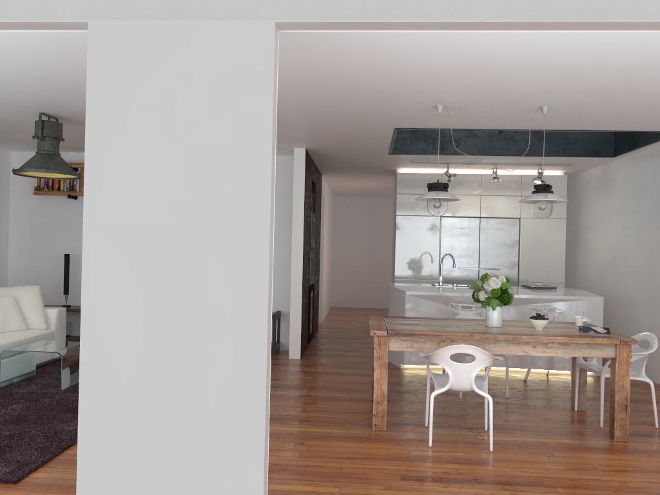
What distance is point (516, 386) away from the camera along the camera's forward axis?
224 inches

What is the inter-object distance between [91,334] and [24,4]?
1484mm

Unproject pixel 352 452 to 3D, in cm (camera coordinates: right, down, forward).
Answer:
(15, 134, 373)

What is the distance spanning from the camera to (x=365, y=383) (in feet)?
18.5

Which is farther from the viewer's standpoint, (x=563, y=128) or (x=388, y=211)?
(x=388, y=211)

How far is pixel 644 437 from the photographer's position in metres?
4.18

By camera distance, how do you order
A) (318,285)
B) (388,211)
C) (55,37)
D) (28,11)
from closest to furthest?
(28,11), (55,37), (318,285), (388,211)

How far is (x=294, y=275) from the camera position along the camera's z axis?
6807 millimetres

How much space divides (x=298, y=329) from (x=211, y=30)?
482 cm

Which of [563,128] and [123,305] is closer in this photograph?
[123,305]

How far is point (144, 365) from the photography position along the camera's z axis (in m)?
2.38

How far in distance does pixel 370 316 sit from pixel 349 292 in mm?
7849

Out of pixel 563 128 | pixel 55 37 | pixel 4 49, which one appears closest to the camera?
pixel 55 37

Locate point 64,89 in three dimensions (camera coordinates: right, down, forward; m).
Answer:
(-2.05, -1.22, 4.41)

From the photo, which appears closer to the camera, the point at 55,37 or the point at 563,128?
the point at 55,37

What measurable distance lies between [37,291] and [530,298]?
5352mm

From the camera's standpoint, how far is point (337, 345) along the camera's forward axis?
7787 millimetres

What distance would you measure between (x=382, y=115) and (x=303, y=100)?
817mm

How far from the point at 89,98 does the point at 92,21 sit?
0.32 metres

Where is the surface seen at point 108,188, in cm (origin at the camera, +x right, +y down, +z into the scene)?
(-93, -25, 239)

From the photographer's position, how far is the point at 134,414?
7.81 feet

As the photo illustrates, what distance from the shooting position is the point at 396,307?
6580 mm

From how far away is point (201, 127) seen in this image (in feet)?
7.76
